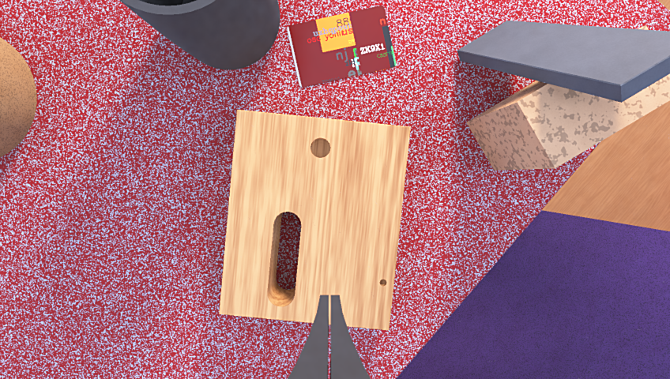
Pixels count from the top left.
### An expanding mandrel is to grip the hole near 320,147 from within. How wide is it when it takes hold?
15 mm

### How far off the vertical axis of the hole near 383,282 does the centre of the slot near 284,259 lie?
78 mm

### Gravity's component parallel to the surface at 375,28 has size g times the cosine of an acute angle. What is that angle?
90 deg

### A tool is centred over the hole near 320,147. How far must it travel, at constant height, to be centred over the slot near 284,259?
90 mm

